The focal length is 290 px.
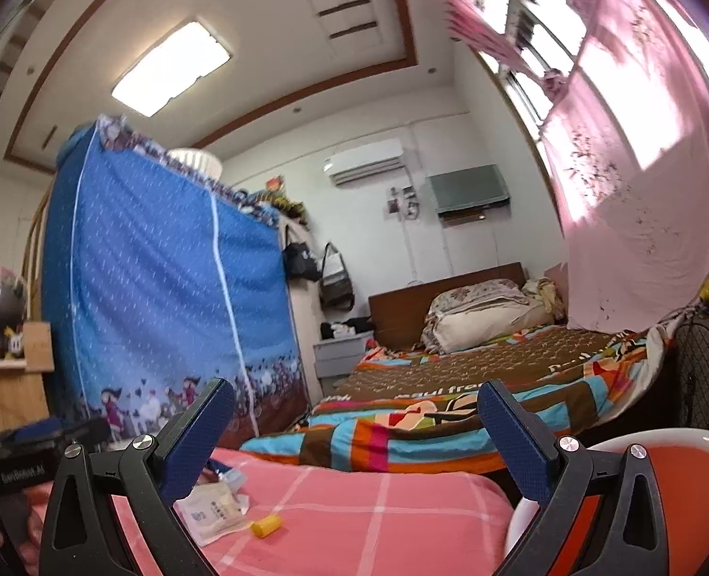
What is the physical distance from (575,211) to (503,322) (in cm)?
87.8

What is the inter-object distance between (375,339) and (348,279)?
0.612 meters

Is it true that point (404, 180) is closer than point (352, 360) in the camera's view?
No

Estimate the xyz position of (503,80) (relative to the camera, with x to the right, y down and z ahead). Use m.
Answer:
(1.110, -1.552, 1.550)

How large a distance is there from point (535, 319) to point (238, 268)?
1902mm

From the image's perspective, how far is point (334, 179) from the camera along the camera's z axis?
2825mm

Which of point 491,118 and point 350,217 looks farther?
point 350,217

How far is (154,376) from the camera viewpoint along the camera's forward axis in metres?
0.794

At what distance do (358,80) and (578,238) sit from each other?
2638mm

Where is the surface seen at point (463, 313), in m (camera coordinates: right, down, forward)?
(0.746, 0.170, 1.899)

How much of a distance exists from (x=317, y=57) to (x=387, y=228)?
6.389 ft

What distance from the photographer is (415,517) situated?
0.640 ft

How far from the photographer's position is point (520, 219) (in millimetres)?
2206

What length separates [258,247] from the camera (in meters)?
1.745

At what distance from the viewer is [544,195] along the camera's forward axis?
1610mm

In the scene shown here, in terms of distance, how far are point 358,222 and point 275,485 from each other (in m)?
2.662

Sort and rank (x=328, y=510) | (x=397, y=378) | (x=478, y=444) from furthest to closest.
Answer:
1. (x=397, y=378)
2. (x=478, y=444)
3. (x=328, y=510)

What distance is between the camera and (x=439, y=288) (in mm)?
2420

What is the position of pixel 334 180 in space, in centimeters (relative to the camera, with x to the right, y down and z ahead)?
(-20.6, -109.5, 283.6)

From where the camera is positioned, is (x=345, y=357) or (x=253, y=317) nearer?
(x=253, y=317)

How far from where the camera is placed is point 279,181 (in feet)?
10.059

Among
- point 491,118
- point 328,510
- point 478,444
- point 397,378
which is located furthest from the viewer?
point 491,118

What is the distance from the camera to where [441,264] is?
8.401 feet
